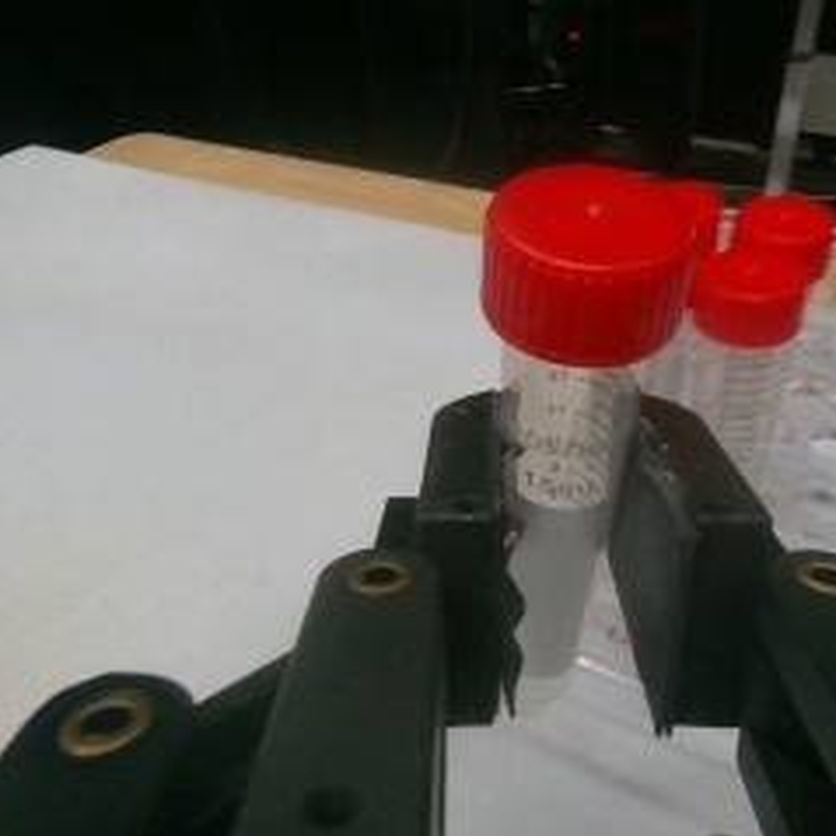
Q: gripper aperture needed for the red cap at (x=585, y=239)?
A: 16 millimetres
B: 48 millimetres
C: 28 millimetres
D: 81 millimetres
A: A
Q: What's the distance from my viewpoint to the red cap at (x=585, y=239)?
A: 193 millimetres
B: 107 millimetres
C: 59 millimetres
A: C
